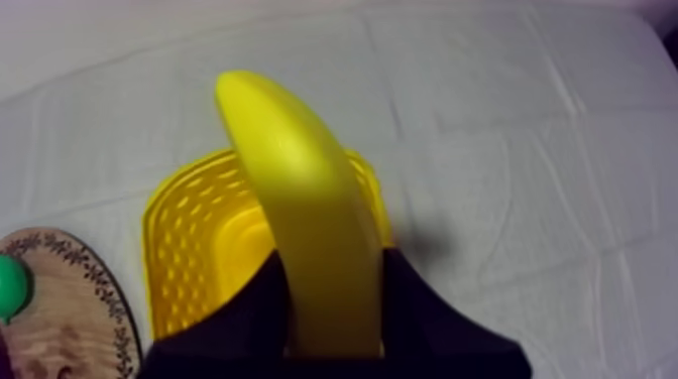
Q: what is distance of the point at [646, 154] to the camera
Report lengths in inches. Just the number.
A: 16.8
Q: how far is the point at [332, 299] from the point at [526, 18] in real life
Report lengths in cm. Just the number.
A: 53.3
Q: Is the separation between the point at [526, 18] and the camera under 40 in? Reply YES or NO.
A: YES
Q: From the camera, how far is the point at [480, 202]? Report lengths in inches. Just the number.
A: 15.5
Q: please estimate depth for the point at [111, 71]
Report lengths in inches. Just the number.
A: 16.8
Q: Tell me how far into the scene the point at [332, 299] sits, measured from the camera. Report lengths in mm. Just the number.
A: 114
